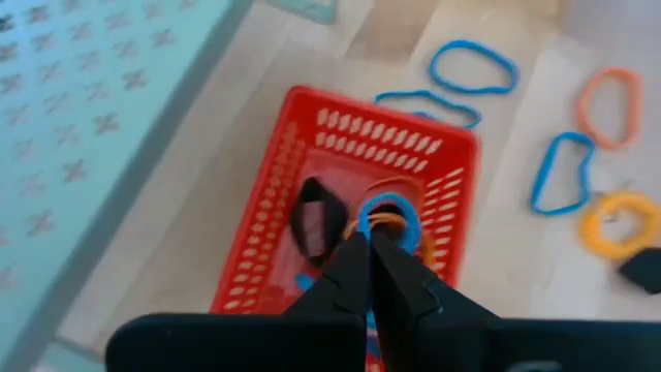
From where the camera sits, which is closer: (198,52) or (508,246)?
(508,246)

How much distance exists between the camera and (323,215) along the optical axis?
21.4 centimetres

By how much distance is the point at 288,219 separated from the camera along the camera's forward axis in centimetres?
22.7

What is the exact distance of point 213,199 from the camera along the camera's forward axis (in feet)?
0.758

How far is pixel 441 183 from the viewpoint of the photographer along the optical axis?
210 millimetres

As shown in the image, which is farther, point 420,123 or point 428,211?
point 428,211

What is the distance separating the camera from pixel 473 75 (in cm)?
26.4

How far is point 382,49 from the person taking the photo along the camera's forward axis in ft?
0.877

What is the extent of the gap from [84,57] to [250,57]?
0.126 metres

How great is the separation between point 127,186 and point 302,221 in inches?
4.95

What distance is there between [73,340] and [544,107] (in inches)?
14.43

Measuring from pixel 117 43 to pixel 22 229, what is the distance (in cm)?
15.0

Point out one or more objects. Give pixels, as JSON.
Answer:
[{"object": "blue rubber band", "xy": [390, 219]}]

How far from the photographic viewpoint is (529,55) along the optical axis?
271 millimetres

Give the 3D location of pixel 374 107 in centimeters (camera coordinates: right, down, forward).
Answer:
(2.3, -4.7, 19.1)

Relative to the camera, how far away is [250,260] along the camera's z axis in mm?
190

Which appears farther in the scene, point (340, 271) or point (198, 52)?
point (198, 52)

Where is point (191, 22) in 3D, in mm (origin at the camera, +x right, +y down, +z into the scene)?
(-114, -134, 265)
